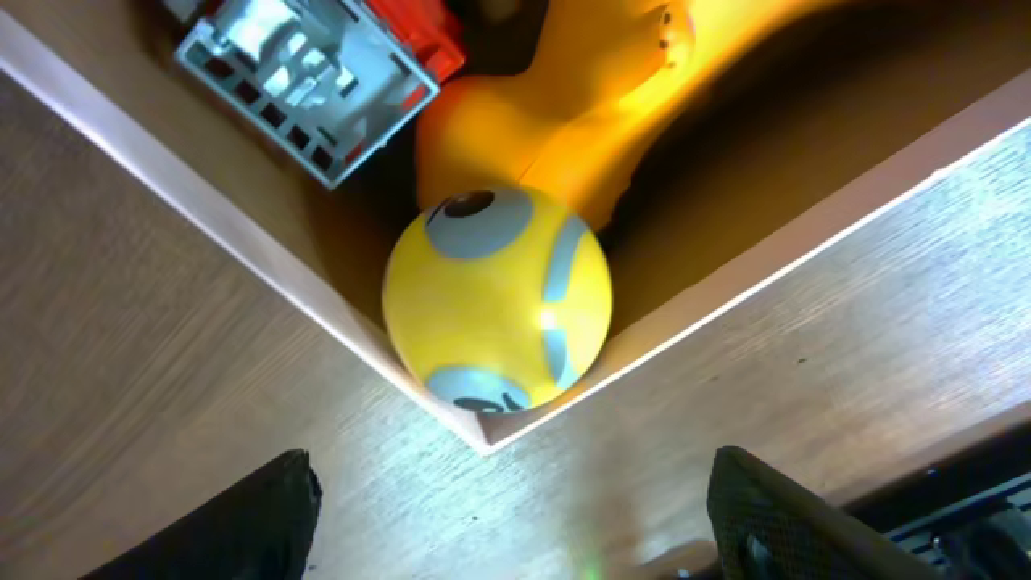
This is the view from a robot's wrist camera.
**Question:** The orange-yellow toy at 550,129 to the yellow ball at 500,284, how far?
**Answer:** 5.1 centimetres

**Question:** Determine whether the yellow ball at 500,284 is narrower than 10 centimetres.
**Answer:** yes

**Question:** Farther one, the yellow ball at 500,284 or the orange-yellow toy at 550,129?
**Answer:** the orange-yellow toy

